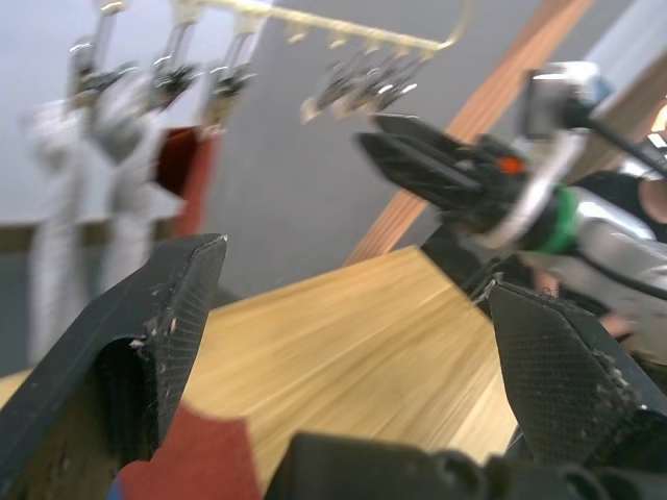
- Compared with point [227, 432], is point [503, 168] closer to the camera? Return a boolean.
- True
- Need to know the nearer one: point [586, 435] or point [315, 291]. Answer in a sentence.
- Pretty sure it's point [586, 435].
- How much extra distance from the camera does point [324, 411] have compared with point [96, 464] (meters)? Answer in a sentence.
- It's 0.299 metres farther away.
- Give the depth of point [87, 485] relative to the camera. Give it in meters. Answer in a sentence.
- The depth is 0.059 metres.
- What is the true 3D distance from point [315, 291] to point [586, 435] (meters)? Tell me briefly.
- 0.436 metres
